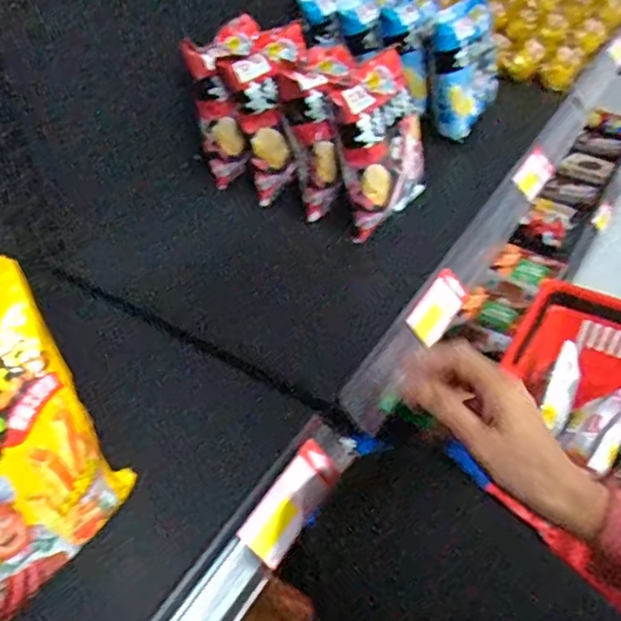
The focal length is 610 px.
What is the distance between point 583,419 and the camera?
0.799 meters

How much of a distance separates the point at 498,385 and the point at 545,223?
2.528 ft

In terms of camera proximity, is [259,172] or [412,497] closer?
[412,497]

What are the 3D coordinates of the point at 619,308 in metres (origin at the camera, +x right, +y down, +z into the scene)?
(0.408, -0.003, 0.803)

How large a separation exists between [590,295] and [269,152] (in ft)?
1.534

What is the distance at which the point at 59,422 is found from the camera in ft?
1.193

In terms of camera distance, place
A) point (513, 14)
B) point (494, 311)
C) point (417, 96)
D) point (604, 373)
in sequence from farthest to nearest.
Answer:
point (513, 14)
point (494, 311)
point (604, 373)
point (417, 96)

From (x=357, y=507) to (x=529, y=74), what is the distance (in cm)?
68.8

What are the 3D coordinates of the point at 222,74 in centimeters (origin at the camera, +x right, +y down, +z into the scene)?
(-9.2, -24.7, 63.7)

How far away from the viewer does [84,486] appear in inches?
14.93

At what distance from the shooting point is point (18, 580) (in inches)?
13.89

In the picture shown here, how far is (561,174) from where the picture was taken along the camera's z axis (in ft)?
4.234

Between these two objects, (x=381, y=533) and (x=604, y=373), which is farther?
(x=604, y=373)

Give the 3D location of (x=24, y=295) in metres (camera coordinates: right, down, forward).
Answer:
(-0.169, -0.009, 0.361)

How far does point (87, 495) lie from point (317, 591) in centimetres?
25.8

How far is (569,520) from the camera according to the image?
1.300 feet

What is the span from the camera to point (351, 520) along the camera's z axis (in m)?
0.545

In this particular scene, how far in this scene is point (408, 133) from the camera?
2.076 feet

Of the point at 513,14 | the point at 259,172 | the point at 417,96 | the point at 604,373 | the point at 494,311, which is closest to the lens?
the point at 259,172

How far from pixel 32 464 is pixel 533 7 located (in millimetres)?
1086

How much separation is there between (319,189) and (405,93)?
131 mm

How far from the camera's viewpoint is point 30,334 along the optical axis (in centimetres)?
36.1
